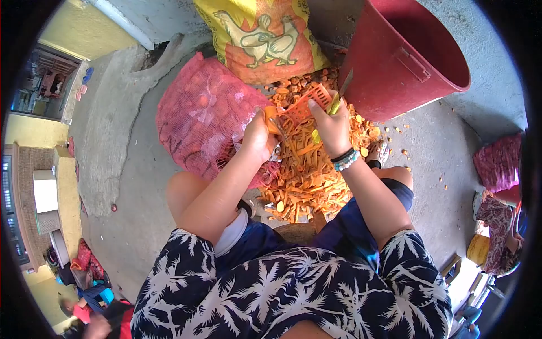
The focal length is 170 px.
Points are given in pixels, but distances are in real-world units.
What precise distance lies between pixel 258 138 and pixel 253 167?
0.171 feet

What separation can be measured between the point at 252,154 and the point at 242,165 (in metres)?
0.025

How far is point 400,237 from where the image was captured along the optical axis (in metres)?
0.213

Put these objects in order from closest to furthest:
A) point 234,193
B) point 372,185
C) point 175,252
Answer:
point 175,252
point 372,185
point 234,193

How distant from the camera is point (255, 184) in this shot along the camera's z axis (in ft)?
2.435

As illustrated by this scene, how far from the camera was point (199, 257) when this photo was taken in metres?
0.215

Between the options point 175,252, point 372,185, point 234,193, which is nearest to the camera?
point 175,252

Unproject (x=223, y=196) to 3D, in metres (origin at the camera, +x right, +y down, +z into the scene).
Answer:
(-0.078, 0.042, 0.289)

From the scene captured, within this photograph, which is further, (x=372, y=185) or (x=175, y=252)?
(x=372, y=185)

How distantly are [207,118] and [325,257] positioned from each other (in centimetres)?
60.5

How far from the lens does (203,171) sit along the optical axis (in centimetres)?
70.0

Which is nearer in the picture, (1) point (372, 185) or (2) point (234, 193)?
(1) point (372, 185)

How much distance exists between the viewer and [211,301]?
0.137 meters

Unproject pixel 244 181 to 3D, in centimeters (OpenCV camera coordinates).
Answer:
(-4.2, 1.6, 30.9)

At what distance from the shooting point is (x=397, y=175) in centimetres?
30.6

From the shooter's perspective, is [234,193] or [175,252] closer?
[175,252]

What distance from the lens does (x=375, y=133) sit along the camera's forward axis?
0.712 m

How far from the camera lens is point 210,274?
0.195m

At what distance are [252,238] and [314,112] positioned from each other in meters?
0.300

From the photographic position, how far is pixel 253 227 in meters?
0.404

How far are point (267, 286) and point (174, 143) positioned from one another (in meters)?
0.669

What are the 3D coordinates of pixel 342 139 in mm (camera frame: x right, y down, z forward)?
(122, -53, 264)

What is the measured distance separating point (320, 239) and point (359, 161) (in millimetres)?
225
